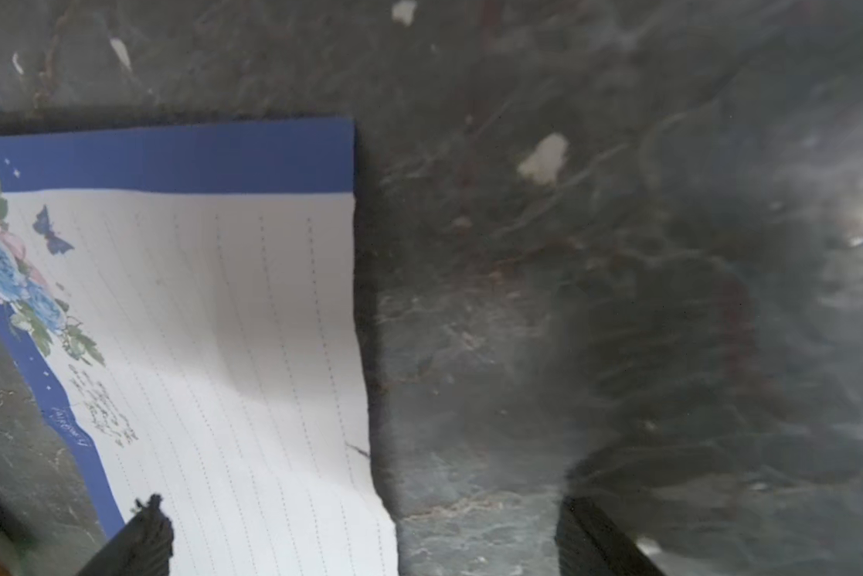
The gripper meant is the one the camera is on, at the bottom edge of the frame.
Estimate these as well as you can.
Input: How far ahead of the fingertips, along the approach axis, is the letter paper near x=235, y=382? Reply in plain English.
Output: The approach-axis offset between the TCP and the letter paper near x=235, y=382 is 3.3 cm.
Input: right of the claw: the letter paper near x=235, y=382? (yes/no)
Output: no
